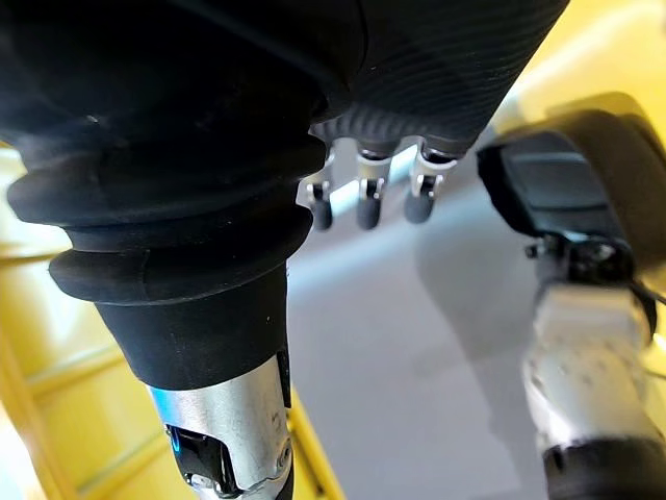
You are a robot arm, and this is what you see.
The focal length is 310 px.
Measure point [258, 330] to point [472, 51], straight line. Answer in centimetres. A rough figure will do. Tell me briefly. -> They're about 9 cm apart.
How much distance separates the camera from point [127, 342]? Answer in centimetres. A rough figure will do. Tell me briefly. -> Close to 7 cm.
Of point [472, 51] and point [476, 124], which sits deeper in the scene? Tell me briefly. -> Looks like point [476, 124].
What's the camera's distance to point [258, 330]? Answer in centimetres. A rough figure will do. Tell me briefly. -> It's roughly 8 cm from the lens.
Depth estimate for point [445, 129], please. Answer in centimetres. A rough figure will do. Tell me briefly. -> Looks like 11 cm.
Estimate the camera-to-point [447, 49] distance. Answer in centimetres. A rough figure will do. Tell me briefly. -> It's 7 cm away.
